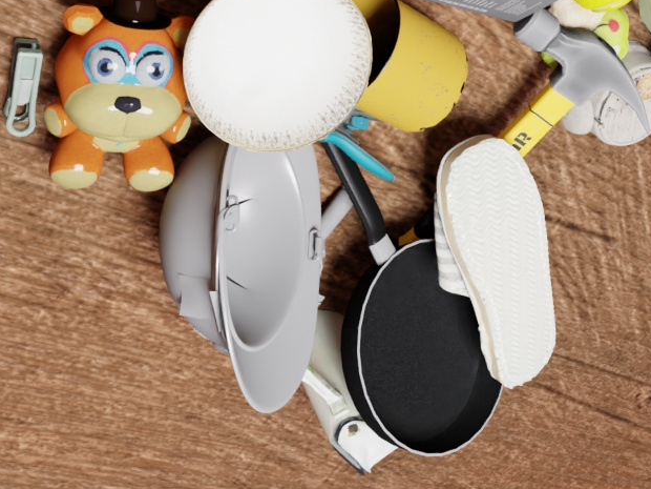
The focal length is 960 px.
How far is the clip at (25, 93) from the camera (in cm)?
74.0
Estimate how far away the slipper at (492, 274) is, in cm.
93.5
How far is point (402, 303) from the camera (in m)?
0.902
